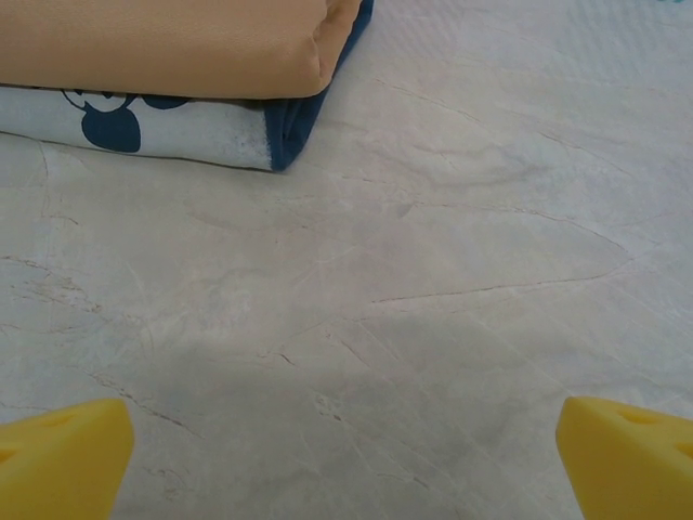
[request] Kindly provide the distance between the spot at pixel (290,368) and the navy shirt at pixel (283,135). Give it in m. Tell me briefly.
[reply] Roughly 0.104 meters.
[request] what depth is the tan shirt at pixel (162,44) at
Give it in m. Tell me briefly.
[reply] Approximately 0.171 meters.
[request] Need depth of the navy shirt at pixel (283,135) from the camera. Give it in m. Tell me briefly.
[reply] Somewhere near 0.193 meters.
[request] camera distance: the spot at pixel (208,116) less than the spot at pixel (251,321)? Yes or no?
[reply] no
